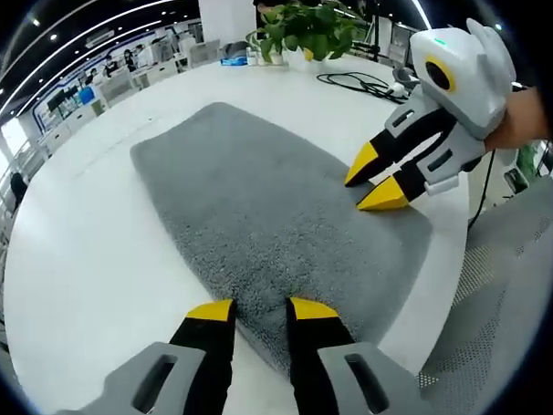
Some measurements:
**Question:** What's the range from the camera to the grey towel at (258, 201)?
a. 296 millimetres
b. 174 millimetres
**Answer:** b. 174 millimetres

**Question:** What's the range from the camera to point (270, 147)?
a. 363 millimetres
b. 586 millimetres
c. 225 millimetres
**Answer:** c. 225 millimetres

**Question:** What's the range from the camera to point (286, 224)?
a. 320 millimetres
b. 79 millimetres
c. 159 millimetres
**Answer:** c. 159 millimetres

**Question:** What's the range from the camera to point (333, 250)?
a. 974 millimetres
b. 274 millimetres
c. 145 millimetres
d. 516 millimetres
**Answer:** c. 145 millimetres

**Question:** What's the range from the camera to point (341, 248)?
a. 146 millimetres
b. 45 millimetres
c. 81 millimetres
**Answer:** a. 146 millimetres

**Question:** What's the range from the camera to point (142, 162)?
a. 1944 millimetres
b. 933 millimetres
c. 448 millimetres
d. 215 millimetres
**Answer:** d. 215 millimetres

